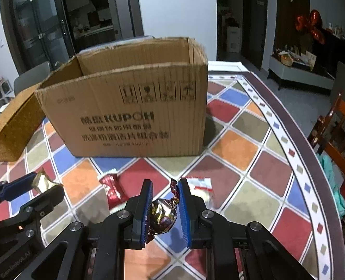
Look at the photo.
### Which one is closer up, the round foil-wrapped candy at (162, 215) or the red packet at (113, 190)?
round foil-wrapped candy

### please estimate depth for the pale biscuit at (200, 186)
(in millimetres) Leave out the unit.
207

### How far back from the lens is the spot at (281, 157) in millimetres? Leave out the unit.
236

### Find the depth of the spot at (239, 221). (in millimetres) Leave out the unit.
175

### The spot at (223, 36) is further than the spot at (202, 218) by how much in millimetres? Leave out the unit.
2705

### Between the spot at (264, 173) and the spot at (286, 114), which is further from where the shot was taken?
spot at (286, 114)

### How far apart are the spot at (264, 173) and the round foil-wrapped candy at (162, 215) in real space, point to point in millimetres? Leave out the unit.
192

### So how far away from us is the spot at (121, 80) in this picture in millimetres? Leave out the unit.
152

